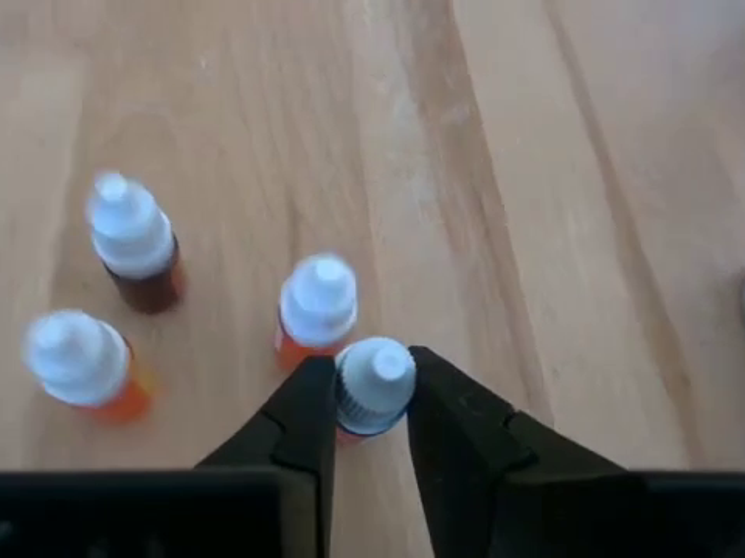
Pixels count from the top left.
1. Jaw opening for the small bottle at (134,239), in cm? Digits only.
1.7
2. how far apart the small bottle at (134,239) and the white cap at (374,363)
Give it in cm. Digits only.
5.8
